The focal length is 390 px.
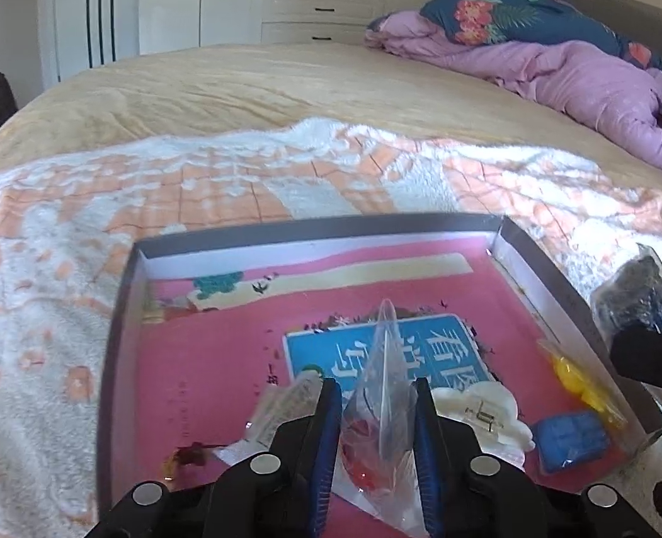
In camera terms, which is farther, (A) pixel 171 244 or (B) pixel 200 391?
(A) pixel 171 244

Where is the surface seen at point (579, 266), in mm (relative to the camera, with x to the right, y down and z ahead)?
(243, -6, 325)

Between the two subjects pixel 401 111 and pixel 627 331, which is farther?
pixel 401 111

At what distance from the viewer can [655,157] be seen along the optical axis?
2.340 ft

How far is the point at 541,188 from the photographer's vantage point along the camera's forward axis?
0.425 meters

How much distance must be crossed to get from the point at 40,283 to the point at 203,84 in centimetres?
67.1

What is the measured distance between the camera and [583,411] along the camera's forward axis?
0.178 metres

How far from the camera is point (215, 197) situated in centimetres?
37.0

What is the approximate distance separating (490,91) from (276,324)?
1.075 m

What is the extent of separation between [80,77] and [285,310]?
4.335 ft

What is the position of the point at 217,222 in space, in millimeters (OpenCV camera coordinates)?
(-103, -43, 341)

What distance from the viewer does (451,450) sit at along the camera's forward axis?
0.079 metres

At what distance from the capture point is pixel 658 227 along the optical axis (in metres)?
0.427

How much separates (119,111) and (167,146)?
298mm

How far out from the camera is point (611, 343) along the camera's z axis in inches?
4.10

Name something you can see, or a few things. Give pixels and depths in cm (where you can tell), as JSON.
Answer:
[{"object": "grey-walled tray", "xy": [555, 281], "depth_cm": 26.3}, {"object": "blanket", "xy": [27, 300]}, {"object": "blue printed card", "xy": [424, 351], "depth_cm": 23.5}, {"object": "white hair clip", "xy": [484, 413], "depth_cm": 16.7}, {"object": "beige bedspread", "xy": [247, 85], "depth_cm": 75.8}, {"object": "crumpled purple quilt", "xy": [574, 80], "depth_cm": 86.4}]

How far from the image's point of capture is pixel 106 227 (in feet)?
1.066

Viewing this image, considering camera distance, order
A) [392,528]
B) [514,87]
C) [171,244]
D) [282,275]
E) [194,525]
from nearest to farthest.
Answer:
[194,525] → [392,528] → [171,244] → [282,275] → [514,87]
